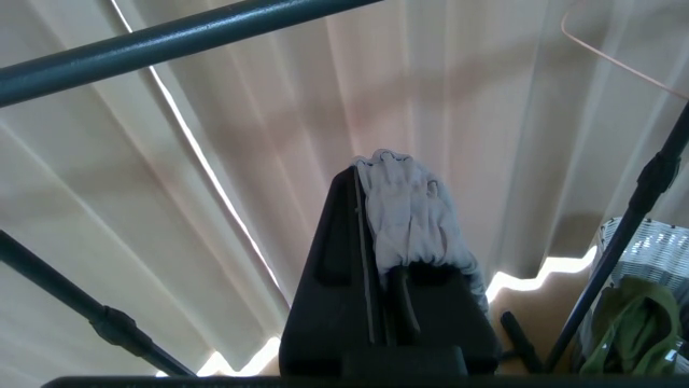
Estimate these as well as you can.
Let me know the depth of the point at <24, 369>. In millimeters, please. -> I'd say 934 mm.
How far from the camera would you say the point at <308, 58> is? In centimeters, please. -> The point at <308, 58> sits about 52.5 cm away.
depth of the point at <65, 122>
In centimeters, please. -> Around 51.6 cm.
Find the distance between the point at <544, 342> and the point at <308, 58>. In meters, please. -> Around 1.035 m.
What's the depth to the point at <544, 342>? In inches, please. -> Estimated at 39.7 in.
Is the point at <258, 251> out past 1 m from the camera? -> No
